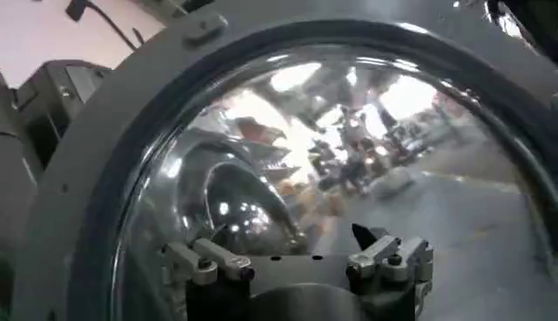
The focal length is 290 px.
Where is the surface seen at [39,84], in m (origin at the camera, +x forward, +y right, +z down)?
(0.436, -0.367, -0.122)

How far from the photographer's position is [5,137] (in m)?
0.331

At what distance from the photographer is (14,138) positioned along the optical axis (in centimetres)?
34.1

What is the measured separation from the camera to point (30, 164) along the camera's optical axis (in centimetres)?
34.1

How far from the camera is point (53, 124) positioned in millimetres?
427

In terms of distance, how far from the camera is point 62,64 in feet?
1.477

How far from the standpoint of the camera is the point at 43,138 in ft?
1.410

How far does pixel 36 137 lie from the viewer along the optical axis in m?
0.433

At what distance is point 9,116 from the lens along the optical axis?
350 mm

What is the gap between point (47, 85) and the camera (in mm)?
432
